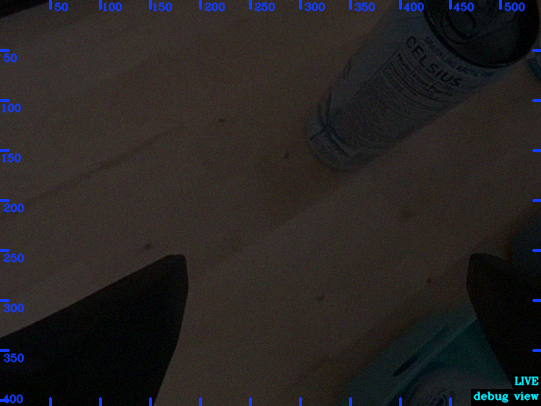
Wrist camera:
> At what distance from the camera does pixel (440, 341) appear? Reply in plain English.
The depth is 219 mm.
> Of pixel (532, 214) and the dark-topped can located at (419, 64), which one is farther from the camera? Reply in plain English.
That's pixel (532, 214).
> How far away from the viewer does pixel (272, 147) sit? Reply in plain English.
Pixel (272, 147) sits about 297 mm away.
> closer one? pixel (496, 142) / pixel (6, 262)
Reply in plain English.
That's pixel (6, 262).
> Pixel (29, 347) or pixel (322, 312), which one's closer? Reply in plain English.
Closer: pixel (29, 347)
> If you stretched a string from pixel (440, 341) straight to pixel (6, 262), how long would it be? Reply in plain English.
Estimated: 253 mm.
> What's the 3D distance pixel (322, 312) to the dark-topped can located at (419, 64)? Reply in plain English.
They're about 176 mm apart.
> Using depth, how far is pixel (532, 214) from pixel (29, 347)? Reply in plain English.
Roughly 366 mm in a straight line.
